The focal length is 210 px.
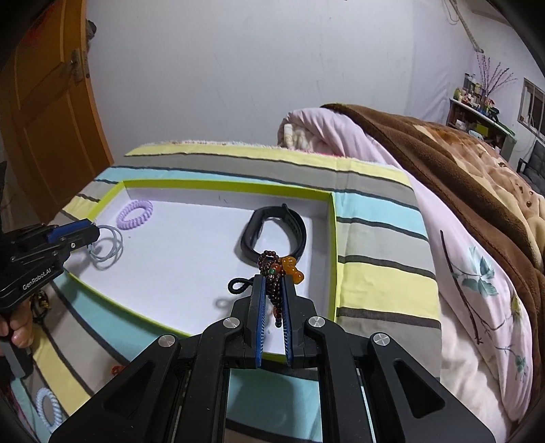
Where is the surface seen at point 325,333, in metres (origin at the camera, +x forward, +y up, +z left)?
(0.067, -0.038, -0.019)

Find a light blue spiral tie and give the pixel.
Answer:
[47,405]

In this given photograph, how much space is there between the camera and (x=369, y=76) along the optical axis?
1.031 m

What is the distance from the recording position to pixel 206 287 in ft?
0.533

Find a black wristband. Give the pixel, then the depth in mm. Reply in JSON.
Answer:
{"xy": [272, 234], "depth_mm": 202}

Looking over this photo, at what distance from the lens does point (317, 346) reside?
66mm

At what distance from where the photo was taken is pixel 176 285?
16.3cm

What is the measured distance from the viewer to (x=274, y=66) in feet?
3.054

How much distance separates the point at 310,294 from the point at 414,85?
188.3 centimetres

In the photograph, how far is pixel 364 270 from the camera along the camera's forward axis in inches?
6.50

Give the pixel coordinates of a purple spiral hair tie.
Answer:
[135,213]

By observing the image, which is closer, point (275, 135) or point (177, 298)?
point (177, 298)

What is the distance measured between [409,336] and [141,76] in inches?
55.90

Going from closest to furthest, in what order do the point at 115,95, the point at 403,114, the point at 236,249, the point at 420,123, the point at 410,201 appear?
1. the point at 236,249
2. the point at 410,201
3. the point at 420,123
4. the point at 115,95
5. the point at 403,114

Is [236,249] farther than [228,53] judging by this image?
No

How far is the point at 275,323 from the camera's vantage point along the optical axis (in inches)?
5.03

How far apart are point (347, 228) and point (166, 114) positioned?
125.1 cm

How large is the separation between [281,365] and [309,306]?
0.213 feet

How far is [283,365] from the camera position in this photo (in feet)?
0.393

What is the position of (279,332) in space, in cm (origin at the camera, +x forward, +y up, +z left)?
(13.7, -7.4, -0.6)
